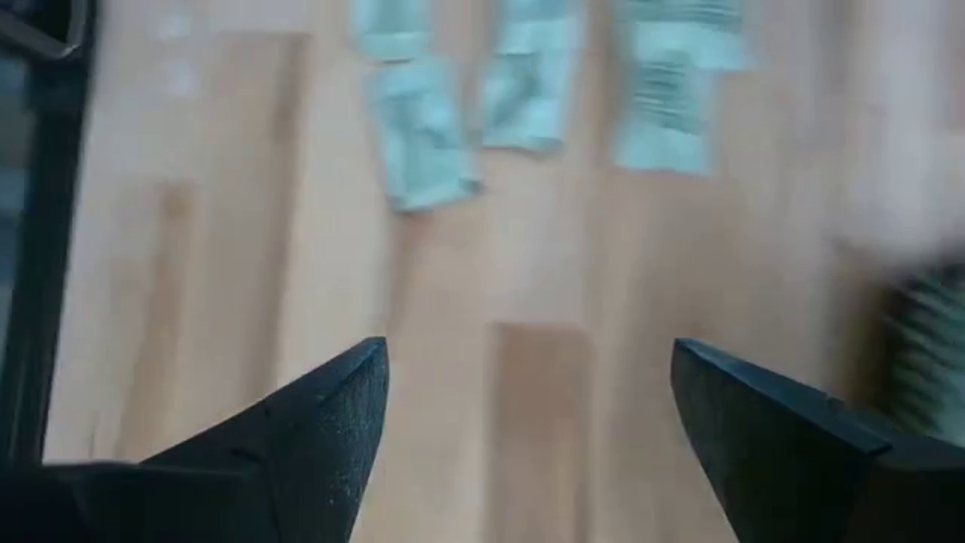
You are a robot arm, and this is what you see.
Prompt: In image terms, is the pale green sachet seen at x=430, y=168 left of the end effector? (Y/N)
Response: Y

Prompt: How far forward along the approach axis does the pale green sachet seen at x=430, y=168 sit relative to the gripper's fingertips? Don't use digits.
Response: eleven centimetres

